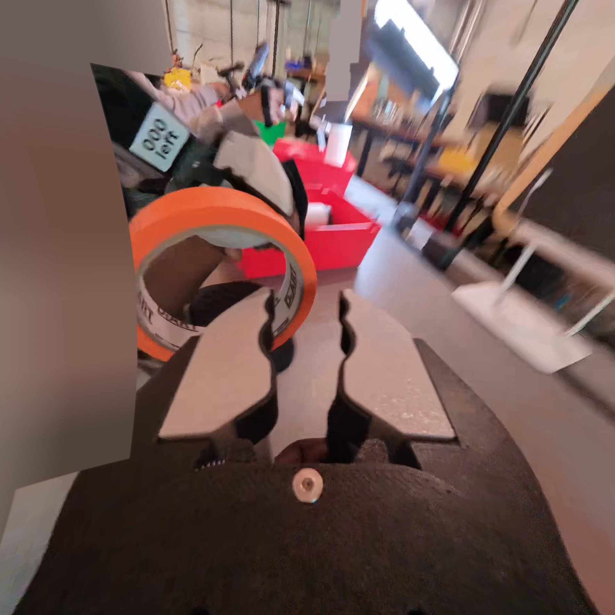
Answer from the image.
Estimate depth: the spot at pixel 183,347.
3.5 in.
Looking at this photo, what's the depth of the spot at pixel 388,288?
21.4 in.
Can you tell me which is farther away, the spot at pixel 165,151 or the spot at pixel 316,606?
The spot at pixel 165,151.
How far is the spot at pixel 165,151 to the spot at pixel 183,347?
7.6 in.
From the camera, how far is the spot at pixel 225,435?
2.5 in.
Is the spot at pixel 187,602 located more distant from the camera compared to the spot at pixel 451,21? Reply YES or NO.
NO.
